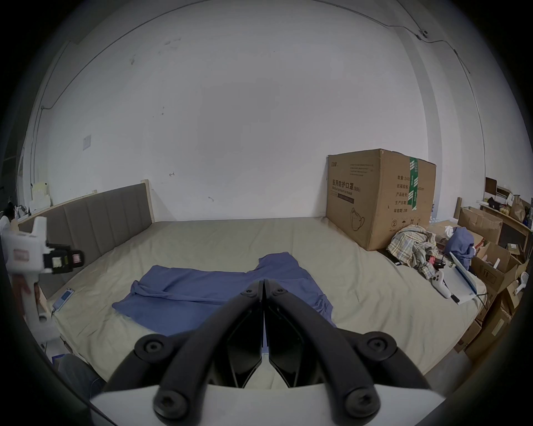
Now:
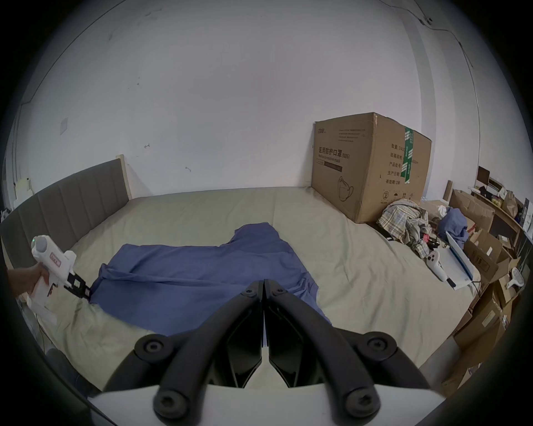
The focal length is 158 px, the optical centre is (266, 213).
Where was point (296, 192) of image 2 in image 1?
[312, 222]
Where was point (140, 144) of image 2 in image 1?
[165, 171]
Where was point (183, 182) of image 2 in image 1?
[206, 211]
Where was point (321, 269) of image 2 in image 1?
[335, 292]
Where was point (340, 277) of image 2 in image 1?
[352, 298]
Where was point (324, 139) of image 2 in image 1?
[337, 172]
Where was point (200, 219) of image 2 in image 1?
[225, 247]
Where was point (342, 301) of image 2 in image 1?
[353, 318]
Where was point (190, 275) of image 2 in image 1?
[221, 296]
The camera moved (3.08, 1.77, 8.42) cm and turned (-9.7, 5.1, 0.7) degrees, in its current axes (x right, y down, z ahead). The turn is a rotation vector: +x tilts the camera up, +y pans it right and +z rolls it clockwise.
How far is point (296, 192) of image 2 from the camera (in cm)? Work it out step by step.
Same point in image 1: (312, 222)
Lens distortion: small
Without the rotation = (312, 222) rotated by (9.7, -5.1, -0.7) degrees = (297, 195)
Parallax in y = 195 − 192 = 3 px, too small to triangulate
Depth ≈ 104.1 cm
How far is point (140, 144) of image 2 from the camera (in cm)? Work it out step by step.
Same point in image 1: (165, 171)
Lens distortion: too large to triangulate
Depth ≈ 88.4 cm
